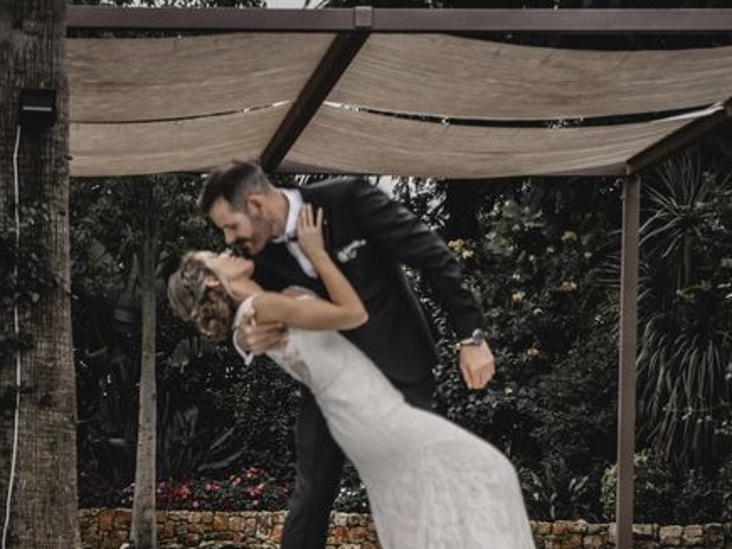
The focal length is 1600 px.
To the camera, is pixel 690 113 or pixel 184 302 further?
pixel 690 113

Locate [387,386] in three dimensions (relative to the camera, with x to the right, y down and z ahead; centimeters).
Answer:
(6, 30, 428)

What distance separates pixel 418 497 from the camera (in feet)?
13.6

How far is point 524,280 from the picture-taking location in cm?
1632

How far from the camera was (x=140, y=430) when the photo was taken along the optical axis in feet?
49.6

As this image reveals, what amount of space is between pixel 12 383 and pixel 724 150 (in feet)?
33.0

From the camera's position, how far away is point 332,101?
28.4 feet

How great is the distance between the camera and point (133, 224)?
53.9ft

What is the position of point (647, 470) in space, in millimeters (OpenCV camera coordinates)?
(2742, 1913, 15723)

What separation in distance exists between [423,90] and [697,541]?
8.55m

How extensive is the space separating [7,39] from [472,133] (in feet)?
10.6

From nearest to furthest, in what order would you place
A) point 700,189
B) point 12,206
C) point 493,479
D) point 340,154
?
1. point 493,479
2. point 12,206
3. point 340,154
4. point 700,189

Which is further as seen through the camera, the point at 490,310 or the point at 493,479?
the point at 490,310

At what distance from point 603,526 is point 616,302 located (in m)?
2.17

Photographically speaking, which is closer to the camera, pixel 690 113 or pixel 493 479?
pixel 493 479

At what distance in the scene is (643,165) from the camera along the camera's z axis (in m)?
9.83

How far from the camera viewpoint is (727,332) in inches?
601

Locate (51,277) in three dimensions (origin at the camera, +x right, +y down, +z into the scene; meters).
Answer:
(-1.37, 0.01, 6.97)

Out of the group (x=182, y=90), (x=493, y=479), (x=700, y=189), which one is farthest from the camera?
(x=700, y=189)

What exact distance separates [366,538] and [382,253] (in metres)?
11.7

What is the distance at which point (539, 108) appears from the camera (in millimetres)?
8544

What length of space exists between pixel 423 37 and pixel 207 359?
11244 mm

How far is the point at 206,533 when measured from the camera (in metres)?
16.3
